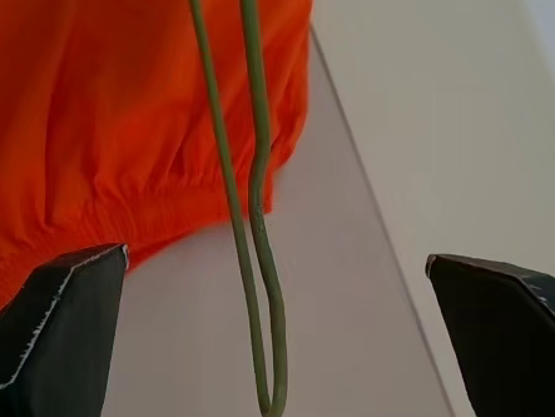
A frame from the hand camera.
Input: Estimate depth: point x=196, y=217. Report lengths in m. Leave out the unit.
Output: 0.284
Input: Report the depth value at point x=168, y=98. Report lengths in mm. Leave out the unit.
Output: 282
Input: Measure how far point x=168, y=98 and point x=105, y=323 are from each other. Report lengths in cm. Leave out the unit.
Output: 21.5
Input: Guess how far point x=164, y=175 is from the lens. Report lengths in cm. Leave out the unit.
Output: 27.5
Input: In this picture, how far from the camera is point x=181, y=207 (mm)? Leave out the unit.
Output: 280
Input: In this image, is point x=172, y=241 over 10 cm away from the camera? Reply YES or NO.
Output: YES
